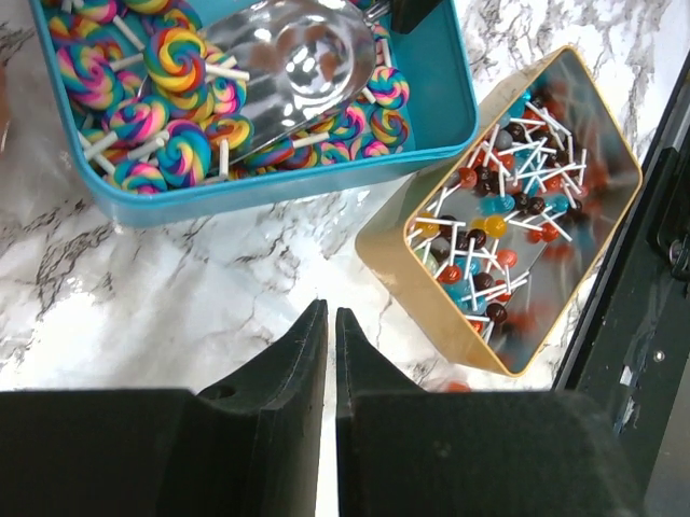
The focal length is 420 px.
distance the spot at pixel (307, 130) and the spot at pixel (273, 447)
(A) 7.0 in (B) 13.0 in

(A)

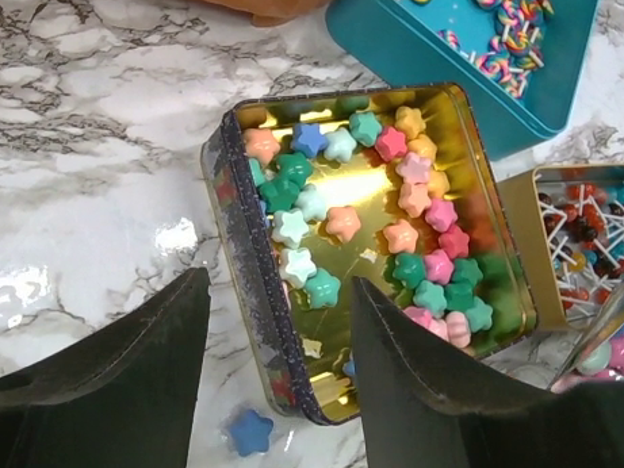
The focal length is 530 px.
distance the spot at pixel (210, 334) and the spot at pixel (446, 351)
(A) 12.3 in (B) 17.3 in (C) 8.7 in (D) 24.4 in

(C)

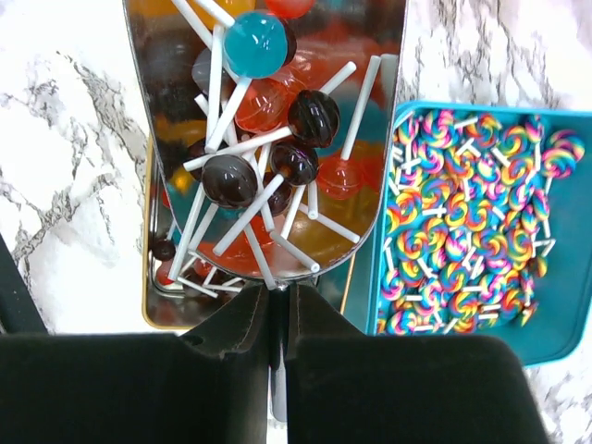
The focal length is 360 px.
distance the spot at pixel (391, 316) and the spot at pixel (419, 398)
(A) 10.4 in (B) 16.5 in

(A)

